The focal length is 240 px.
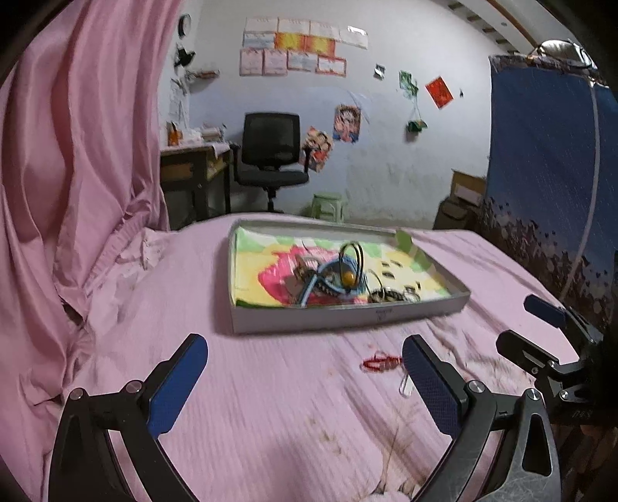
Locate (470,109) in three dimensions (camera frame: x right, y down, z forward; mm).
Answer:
(2029, -1968, 1872)

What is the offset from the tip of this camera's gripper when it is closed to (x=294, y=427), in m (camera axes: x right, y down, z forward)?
(-0.008, 0.078, 0.012)

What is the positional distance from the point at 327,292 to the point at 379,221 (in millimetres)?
2344

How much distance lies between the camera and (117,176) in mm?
521

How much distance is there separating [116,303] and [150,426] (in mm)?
530

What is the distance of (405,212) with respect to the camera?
7.969 feet

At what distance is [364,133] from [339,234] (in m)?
1.957

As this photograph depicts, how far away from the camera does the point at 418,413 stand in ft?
0.517

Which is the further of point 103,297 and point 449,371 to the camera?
point 103,297

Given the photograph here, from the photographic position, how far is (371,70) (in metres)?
1.597

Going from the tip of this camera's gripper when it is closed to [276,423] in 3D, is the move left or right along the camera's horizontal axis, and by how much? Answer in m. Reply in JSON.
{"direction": "left", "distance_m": 0.020}

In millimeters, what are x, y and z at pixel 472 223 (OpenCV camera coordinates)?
(1093, -301, 1258)

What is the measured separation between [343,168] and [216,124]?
1.221m

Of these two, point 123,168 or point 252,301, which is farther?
point 123,168

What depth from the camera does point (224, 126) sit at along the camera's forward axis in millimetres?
1665

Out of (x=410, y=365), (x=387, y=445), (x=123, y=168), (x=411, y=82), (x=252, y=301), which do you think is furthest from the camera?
(x=411, y=82)

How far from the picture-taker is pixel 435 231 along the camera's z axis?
2.140ft

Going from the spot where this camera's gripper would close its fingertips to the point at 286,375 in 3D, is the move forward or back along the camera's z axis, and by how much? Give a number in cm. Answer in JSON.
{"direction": "forward", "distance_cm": 5.8}

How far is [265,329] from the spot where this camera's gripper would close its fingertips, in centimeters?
11.0

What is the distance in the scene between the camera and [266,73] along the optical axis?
4.893ft

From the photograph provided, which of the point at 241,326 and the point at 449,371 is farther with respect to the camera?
the point at 241,326

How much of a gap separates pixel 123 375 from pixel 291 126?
193.7cm

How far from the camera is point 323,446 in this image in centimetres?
12.9

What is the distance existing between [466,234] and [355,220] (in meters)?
1.739

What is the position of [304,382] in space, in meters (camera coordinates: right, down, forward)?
(0.000, 0.095, 0.184)

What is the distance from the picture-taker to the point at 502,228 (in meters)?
1.010

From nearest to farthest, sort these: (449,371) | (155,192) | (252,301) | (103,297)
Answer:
(449,371), (252,301), (103,297), (155,192)
